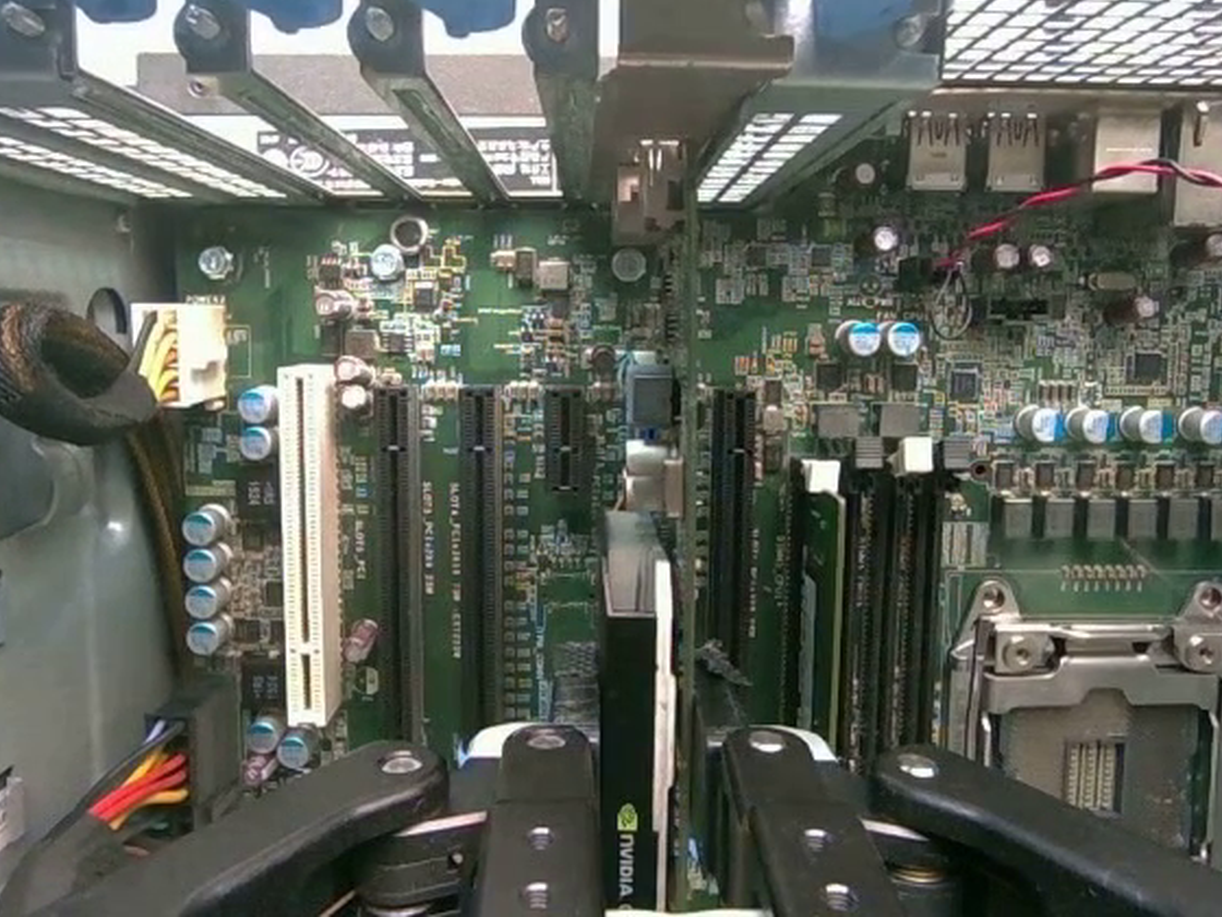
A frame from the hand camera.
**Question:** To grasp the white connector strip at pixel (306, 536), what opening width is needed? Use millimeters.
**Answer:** 13 mm

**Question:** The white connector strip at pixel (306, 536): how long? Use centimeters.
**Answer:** 8.6 cm

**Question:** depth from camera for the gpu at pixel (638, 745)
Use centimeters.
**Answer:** 12.0 cm

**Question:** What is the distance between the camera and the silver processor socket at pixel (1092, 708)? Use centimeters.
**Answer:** 21.6 cm

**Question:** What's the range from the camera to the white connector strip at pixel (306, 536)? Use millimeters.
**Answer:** 204 mm

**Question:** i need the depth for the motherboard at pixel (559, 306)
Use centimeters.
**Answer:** 21.0 cm

